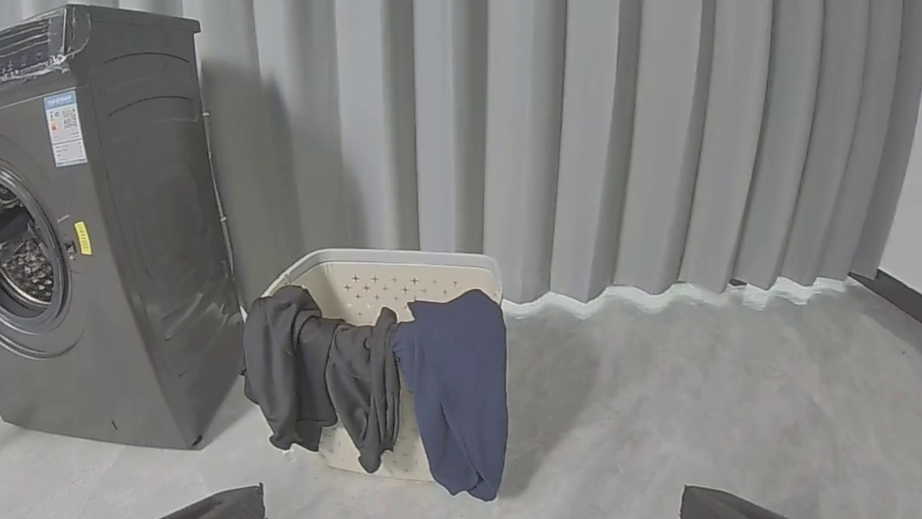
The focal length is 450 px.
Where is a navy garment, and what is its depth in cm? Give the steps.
Location: (453, 347)
Endpoints: (414, 396), (506, 394)
Apparent size = √((506 − 414)² + (396 − 394)²) = 92 px
Real size ≈ 12.5 cm
Distance = focal length × real size / apparent size = 450 × 12.5 / 92 = 61.1 cm
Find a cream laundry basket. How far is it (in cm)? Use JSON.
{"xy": [355, 283], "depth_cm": 87.9}
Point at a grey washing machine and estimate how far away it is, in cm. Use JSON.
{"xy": [56, 228], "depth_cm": 58.7}
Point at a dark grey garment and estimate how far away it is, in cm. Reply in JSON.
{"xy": [315, 371], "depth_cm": 62.7}
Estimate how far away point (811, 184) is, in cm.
123.9
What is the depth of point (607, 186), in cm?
119.3
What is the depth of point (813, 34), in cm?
101.8
